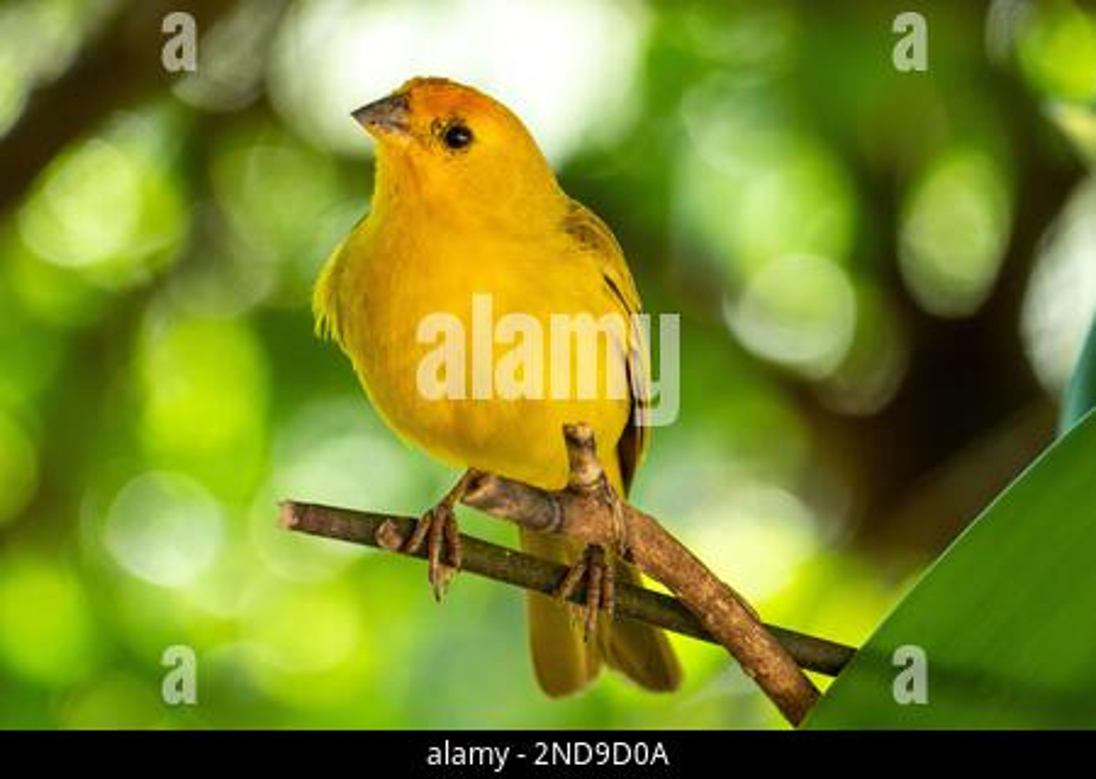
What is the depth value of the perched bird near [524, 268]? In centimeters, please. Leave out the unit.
52.1
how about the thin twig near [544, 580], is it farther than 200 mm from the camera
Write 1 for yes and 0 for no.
1
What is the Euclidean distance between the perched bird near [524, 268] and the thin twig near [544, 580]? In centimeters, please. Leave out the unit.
11.6
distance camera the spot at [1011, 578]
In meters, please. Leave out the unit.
0.388
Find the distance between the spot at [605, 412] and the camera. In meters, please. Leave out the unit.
0.537
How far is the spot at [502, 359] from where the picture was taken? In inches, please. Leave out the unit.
19.9
